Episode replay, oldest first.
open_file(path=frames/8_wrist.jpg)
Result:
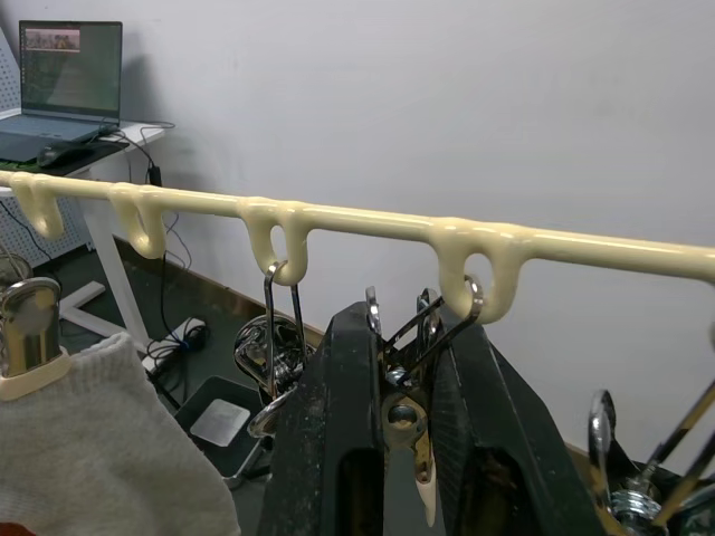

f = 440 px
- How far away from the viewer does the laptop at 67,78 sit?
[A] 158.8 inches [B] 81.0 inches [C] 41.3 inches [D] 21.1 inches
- C
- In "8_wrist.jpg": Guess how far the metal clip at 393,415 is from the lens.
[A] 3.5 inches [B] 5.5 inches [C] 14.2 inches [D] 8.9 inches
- A
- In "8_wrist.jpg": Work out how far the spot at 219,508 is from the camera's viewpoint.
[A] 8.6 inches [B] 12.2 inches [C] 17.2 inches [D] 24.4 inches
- A
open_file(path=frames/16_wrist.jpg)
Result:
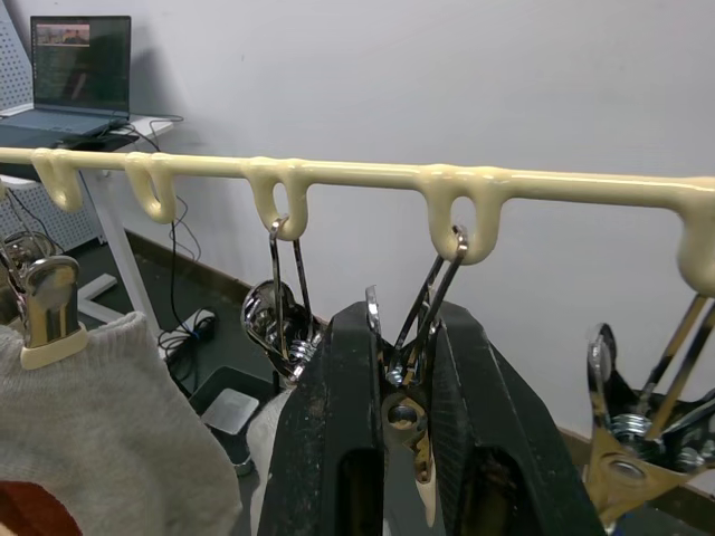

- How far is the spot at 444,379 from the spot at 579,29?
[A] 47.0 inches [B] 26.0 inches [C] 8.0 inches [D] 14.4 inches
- B
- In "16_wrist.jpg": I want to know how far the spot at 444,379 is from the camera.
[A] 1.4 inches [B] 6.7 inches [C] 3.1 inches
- C
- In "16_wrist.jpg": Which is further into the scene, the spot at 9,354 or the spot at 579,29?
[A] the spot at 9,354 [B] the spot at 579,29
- B
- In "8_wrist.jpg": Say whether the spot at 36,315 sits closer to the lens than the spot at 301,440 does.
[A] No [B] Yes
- A
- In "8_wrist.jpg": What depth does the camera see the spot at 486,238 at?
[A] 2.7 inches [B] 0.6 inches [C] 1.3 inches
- A
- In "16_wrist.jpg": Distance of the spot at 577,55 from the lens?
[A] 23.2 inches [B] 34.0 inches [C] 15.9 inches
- A
